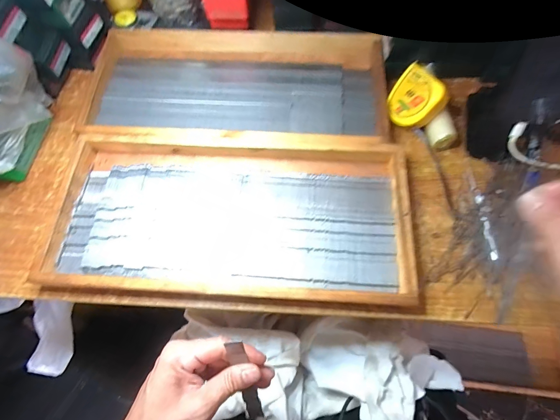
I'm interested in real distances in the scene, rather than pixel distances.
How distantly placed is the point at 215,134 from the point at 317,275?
0.228 meters

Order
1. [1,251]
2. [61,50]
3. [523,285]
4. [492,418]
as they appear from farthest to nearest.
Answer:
[492,418], [61,50], [1,251], [523,285]

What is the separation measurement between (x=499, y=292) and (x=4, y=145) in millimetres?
624

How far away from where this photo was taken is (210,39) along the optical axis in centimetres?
47.5

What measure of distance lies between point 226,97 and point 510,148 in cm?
39.4

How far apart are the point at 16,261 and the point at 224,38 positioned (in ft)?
1.418

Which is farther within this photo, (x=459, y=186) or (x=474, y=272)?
(x=459, y=186)

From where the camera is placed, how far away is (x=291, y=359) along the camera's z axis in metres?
0.442

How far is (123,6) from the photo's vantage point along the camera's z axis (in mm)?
482

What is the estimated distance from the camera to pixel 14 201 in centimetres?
39.9

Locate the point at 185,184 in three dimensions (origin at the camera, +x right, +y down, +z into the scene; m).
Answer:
(-0.127, -0.035, 0.394)

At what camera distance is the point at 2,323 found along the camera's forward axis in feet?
2.211

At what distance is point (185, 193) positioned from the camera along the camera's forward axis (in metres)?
0.388

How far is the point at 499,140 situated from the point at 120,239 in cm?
50.8

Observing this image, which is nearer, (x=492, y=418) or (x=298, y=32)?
(x=298, y=32)

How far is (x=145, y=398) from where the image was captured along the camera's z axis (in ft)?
0.835

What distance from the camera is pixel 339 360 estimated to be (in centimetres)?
44.7

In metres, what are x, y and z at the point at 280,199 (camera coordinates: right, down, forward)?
(0.000, -0.013, 0.378)

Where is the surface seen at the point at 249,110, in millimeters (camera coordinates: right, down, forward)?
(-44, -146, 429)

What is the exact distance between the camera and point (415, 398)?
406 mm

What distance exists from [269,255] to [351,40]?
13.90 inches

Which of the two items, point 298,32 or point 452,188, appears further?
point 298,32

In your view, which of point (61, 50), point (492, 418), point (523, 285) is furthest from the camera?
point (492, 418)
